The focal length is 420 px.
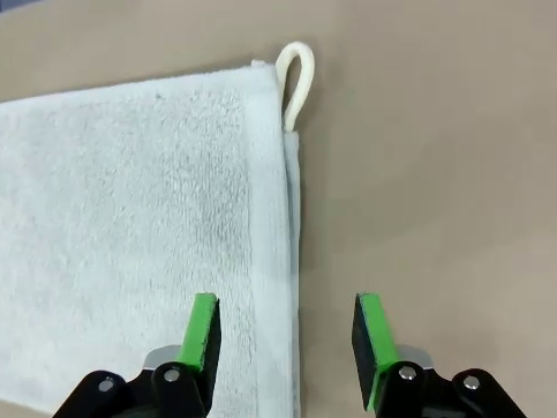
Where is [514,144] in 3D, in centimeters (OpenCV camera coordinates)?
(10.4, -2.8, 16.2)

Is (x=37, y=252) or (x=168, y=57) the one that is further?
(x=37, y=252)

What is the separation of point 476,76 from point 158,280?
172 mm

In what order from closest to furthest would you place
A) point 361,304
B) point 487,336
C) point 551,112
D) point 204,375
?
1. point 204,375
2. point 361,304
3. point 551,112
4. point 487,336

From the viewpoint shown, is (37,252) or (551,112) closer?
(551,112)

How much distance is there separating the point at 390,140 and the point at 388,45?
40mm

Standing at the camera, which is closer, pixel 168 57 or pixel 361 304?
pixel 361 304

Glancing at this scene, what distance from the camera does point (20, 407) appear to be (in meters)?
0.24

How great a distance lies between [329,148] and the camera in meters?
0.17

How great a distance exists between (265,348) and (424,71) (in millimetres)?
146

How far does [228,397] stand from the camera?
0.21m

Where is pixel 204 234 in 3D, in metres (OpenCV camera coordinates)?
(-0.033, 0.012, 0.186)

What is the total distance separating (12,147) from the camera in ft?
0.61

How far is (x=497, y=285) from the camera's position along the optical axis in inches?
6.99

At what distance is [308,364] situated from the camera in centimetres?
19.7

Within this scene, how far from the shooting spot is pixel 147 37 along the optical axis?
169mm

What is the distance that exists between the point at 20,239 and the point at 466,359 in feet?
0.80

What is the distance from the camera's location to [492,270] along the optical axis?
176 millimetres

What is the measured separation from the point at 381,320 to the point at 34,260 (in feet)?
0.60

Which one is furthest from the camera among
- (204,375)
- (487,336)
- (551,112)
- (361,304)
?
(487,336)

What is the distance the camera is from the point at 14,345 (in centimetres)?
21.9

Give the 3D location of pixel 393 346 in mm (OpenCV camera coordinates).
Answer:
(34, 40, 115)

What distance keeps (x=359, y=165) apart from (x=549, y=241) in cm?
10.1
